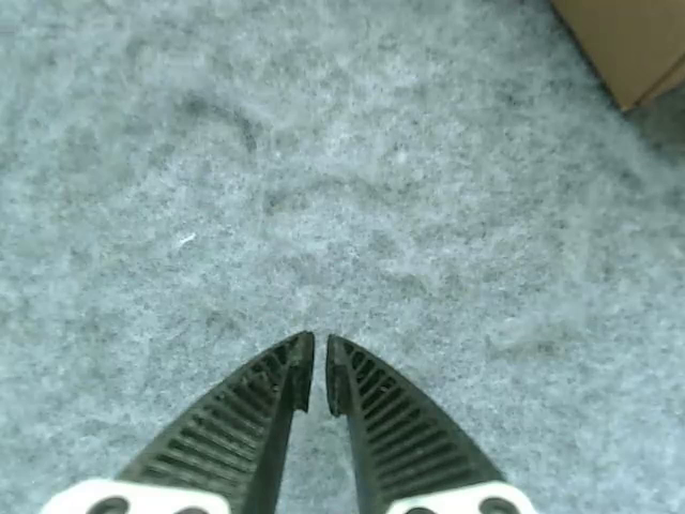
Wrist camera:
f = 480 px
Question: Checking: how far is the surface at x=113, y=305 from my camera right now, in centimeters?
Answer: 14.6 cm

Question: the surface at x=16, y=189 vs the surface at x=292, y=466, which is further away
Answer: The surface at x=16, y=189

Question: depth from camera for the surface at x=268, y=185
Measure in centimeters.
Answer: 14.7 cm

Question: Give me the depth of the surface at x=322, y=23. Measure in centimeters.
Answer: 15.4 cm

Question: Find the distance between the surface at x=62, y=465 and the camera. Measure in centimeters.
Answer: 14.0 cm

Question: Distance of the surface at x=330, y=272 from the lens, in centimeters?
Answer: 14.1 cm

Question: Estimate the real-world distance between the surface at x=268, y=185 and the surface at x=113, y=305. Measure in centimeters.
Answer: 5.9 cm

